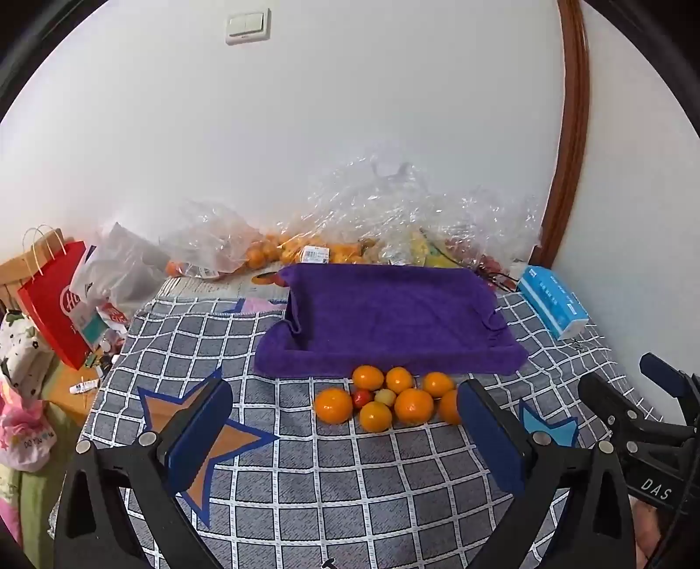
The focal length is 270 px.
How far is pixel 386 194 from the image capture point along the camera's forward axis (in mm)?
507

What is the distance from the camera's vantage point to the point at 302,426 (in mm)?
272

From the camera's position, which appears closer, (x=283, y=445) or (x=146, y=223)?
(x=283, y=445)

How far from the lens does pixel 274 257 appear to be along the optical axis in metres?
0.535

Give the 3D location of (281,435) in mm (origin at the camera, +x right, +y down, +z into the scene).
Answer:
(-67, 138, 255)

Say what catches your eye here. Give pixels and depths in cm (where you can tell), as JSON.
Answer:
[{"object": "orange star", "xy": [228, 442], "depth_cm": 24.2}, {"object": "purple towel", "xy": [390, 320], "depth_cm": 41.2}, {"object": "red paper bag", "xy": [55, 301]}, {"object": "checked cloth", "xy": [350, 495], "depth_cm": 20.6}, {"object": "blue tissue pack", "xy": [554, 301], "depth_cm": 38.7}, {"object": "small red fruit", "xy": [361, 398], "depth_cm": 28.8}]

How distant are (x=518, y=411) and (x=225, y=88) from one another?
0.742 m

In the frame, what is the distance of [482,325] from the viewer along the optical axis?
1.335ft

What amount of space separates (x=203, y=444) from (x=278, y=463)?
19.2 centimetres

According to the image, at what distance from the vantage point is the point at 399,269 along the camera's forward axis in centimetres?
47.5

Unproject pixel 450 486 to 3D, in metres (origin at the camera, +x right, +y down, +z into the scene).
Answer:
(0.105, 0.182, 0.210)

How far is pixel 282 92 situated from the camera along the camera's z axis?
39.3 centimetres

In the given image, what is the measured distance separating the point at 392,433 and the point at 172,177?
0.639 m

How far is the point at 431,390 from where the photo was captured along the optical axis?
29.6 centimetres

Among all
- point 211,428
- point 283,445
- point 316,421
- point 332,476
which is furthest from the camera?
point 316,421

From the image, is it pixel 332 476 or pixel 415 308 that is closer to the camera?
pixel 332 476

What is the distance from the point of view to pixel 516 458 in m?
0.058

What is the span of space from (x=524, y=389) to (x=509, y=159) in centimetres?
53.7
